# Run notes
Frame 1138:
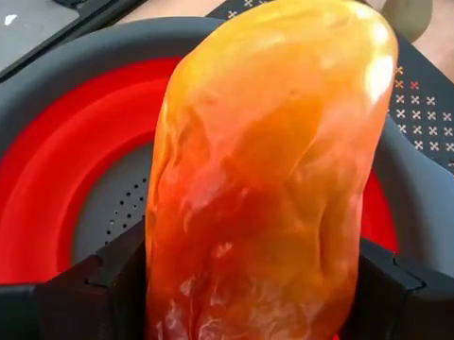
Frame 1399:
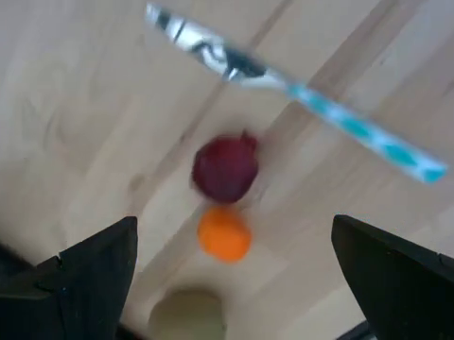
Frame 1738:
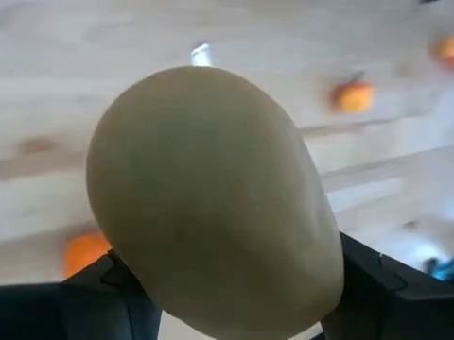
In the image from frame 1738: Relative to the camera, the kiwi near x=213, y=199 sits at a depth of 58 millimetres.
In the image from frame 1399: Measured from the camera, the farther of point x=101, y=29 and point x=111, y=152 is point x=111, y=152.
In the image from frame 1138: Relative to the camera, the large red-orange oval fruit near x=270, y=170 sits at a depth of 65 millimetres.
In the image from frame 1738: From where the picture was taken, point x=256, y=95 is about 66 millimetres away.
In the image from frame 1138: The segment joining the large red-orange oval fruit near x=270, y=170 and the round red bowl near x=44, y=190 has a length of 128 millimetres.
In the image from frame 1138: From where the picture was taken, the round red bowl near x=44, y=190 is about 145 millimetres away.
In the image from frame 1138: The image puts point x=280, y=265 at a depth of 66 millimetres.
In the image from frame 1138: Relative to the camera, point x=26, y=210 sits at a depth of 139 millimetres.
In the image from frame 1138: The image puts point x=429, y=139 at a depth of 225 millimetres.
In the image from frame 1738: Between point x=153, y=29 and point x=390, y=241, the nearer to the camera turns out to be point x=153, y=29.
